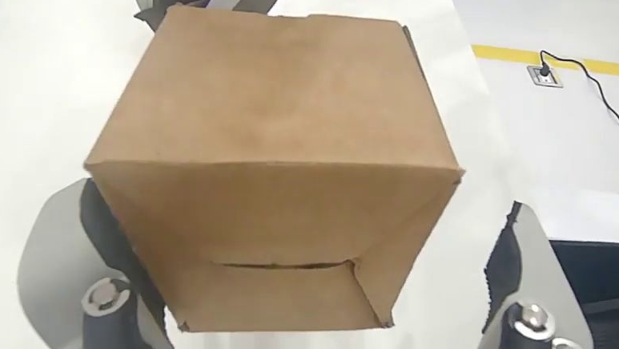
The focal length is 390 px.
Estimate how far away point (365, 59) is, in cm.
10.7
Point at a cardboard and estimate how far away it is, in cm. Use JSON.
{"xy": [277, 167], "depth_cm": 8.0}
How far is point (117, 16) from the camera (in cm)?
43.5
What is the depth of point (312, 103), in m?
0.093
